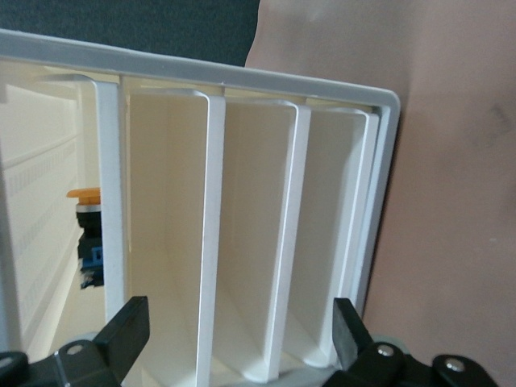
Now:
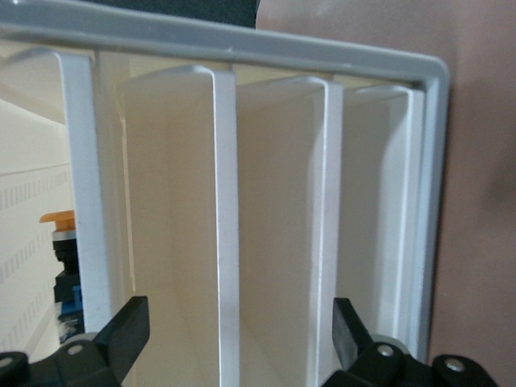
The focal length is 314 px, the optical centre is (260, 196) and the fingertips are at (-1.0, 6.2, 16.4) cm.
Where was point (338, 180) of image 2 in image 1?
[301, 182]
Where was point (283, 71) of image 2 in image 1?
[265, 93]
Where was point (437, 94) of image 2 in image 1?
[388, 120]
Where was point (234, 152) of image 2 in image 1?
[220, 159]
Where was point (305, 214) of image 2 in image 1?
[275, 205]
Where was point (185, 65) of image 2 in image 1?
[187, 88]
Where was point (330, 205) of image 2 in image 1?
[293, 201]
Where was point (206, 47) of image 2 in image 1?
[205, 80]
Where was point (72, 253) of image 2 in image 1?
[92, 223]
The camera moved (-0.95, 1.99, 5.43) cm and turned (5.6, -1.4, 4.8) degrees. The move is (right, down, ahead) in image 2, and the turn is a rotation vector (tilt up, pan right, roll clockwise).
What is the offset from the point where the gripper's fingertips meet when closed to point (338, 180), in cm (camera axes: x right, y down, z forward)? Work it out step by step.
Match in image 1: (301, 182)
Lens distortion: small
With the camera's turn undone = (301, 182) rotated by (-5.6, 1.4, -4.8) degrees = (309, 209)
Parallax in x = 309 - 338 = -29 px
Pixels from centre = 309 - 260 = 49 px
Depth = (focal length · move right - pixels from centre · move ahead) / parallax = (314 · (-0.95) - 49 · 5.43) / (-29) = (-298.3 - 266.07) / (-29) = -564.37 / (-29) = 19.5 cm
Right of the camera = (x - centre x) · depth / focal length = (338 - 260) · 19.5 / 314 = 4.8 cm
Down from the camera = (y - centre y) · depth / focal length = (180 - 196) · 19.5 / 314 = -1.0 cm
Offset = (right, down, depth) - fingertips = (4.8, -1.0, 19.5) - (-1.0, 6.2, 16.4) = (5.8, -7.2, 3.1) cm
Between the fingers? no
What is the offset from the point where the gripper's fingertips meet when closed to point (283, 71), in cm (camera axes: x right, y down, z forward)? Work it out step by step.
Match in image 1: (265, 93)
Lens distortion: small
With the camera's turn undone = (265, 93) rotated by (-5.6, 1.4, -4.8) degrees = (265, 126)
Parallax in y = 126 - 71 = 55 px
Pixels from centre = 126 - 196 = -70 px
Depth = (focal length · move down - pixels from centre · move ahead) / parallax = (314 · 1.99 - (-70) · 5.43) / 55 = (624.86 - (-380.1)) / 55 = 1004.96 / 55 = 18.3 cm
Right of the camera = (x - centre x) · depth / focal length = (283 - 260) · 18.3 / 314 = 1.3 cm
Down from the camera = (y - centre y) · depth / focal length = (71 - 196) · 18.3 / 314 = -7.3 cm
Offset = (right, down, depth) - fingertips = (1.3, -7.3, 18.3) - (-1.0, 6.2, 16.4) = (2.3, -13.5, 1.9) cm
Between the fingers? no
